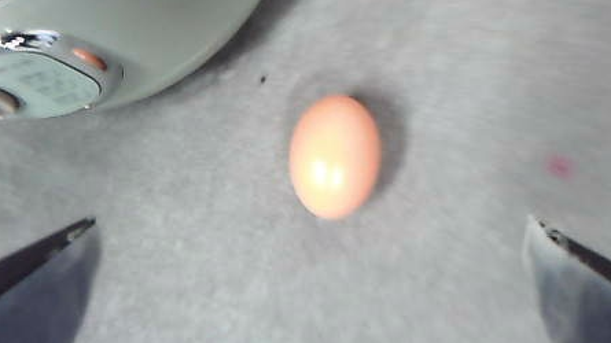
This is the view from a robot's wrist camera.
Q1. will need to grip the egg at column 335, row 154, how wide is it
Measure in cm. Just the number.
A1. 4.3

